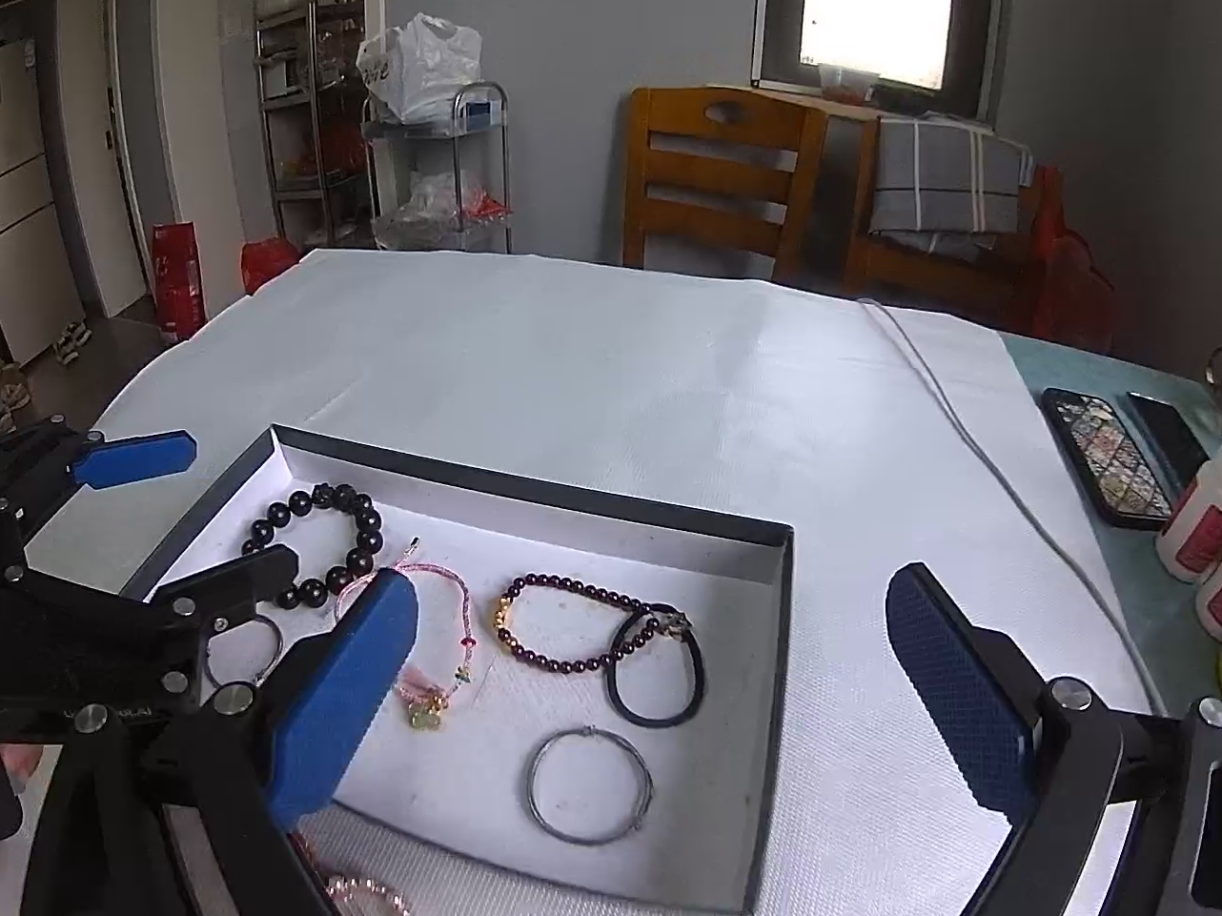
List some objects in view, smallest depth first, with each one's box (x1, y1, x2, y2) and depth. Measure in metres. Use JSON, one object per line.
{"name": "shallow rectangular box", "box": [125, 426, 793, 914], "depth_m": 0.172}
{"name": "pink beaded bracelet", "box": [335, 538, 477, 730], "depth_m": 0.207}
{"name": "black beaded bracelet", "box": [241, 482, 383, 610], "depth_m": 0.239}
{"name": "dark red beaded bracelet", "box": [492, 574, 689, 675], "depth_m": 0.255}
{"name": "smartphone", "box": [1040, 388, 1171, 531], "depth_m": 0.335}
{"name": "wooden chair", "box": [845, 122, 1062, 332], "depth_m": 0.979}
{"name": "wooden chair", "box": [623, 87, 827, 281], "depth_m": 1.106}

